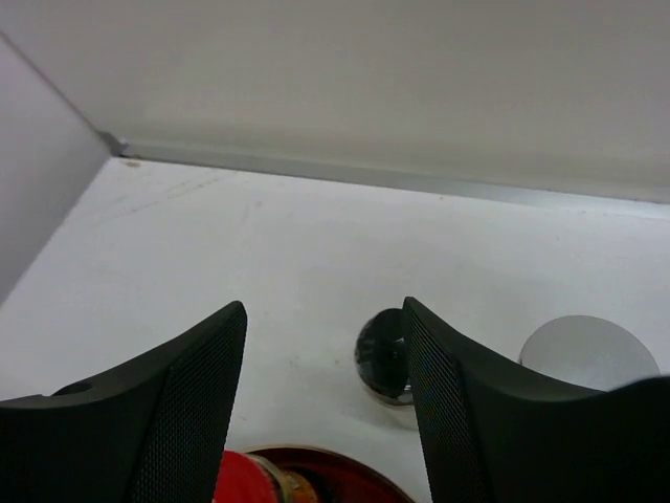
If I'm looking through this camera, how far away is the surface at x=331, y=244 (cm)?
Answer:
Approx. 44.1 cm
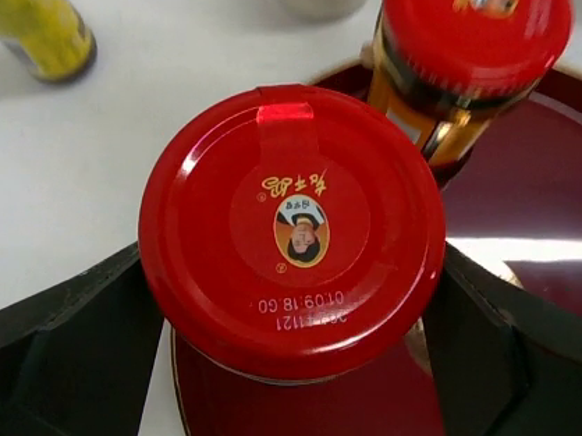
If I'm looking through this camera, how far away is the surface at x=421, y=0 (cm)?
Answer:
Approx. 17.8 cm
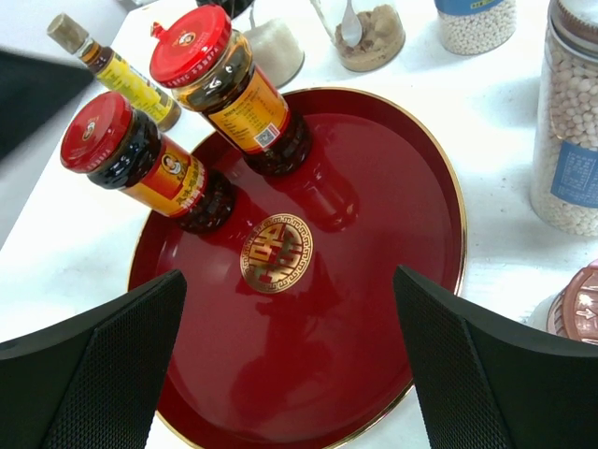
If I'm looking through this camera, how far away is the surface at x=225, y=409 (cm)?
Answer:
Approx. 27.5 cm
